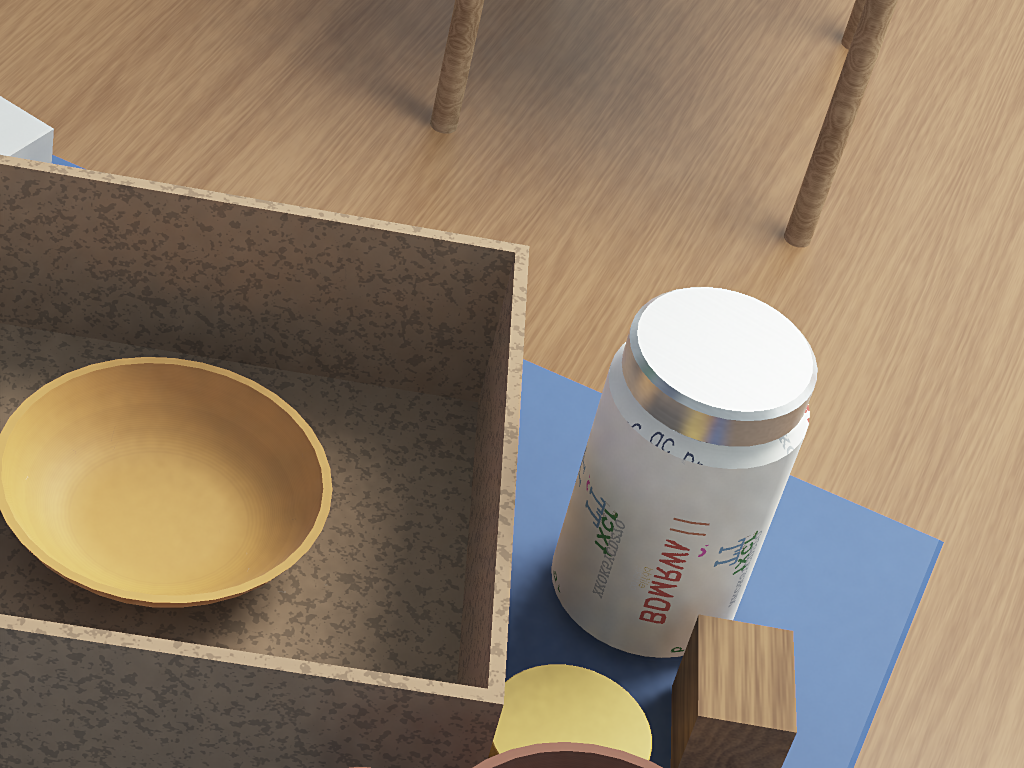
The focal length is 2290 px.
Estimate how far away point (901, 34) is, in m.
2.644
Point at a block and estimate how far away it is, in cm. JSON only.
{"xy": [734, 697], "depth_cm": 70.6}
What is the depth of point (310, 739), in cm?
65.2
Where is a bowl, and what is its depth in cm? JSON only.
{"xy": [162, 481], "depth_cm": 76.6}
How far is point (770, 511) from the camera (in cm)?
72.4
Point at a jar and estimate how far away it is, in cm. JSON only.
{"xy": [683, 468], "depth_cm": 69.3}
